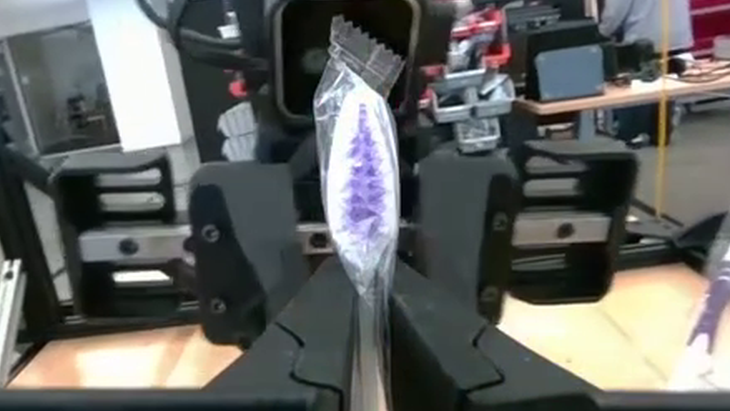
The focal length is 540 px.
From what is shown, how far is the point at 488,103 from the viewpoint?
212.0 centimetres

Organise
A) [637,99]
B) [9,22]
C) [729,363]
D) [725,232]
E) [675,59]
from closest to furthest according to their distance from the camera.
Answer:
[729,363] → [725,232] → [637,99] → [675,59] → [9,22]

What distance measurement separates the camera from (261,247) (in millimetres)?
148

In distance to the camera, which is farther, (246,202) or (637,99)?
(637,99)

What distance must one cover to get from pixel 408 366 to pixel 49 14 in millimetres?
5012

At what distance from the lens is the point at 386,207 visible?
0.327 ft

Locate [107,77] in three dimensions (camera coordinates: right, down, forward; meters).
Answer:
(-2.155, -1.070, 4.254)

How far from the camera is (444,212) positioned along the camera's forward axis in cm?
15.6

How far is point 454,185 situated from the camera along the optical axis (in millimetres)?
157

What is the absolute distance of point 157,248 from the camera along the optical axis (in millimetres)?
166

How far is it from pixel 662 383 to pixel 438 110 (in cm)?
181.8

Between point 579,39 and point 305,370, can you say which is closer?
point 305,370

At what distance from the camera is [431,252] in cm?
15.4

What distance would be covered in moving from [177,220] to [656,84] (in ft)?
7.672

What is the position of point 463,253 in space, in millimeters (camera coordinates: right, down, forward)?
(27, 13, 155)

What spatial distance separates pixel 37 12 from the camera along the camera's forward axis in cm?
405.4

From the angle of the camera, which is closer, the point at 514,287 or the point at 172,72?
the point at 514,287

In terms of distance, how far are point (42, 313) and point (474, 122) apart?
1820mm

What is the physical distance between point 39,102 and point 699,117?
5.231 meters

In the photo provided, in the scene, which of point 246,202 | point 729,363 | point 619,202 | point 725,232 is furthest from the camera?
point 725,232

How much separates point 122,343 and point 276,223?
522 mm

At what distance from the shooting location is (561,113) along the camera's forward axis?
2.155 meters

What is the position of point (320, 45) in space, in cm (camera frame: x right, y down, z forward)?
(-1.4, -5.0, 16.5)
